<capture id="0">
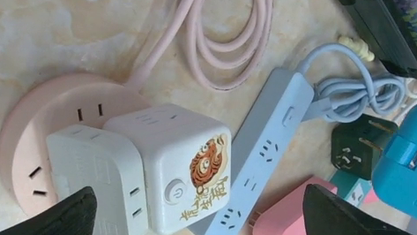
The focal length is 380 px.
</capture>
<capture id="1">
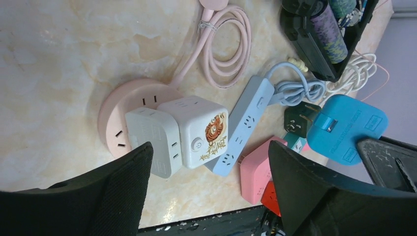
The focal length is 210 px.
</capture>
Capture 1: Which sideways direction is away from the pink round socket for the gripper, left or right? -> Right.
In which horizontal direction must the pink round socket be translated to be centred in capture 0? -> Right.
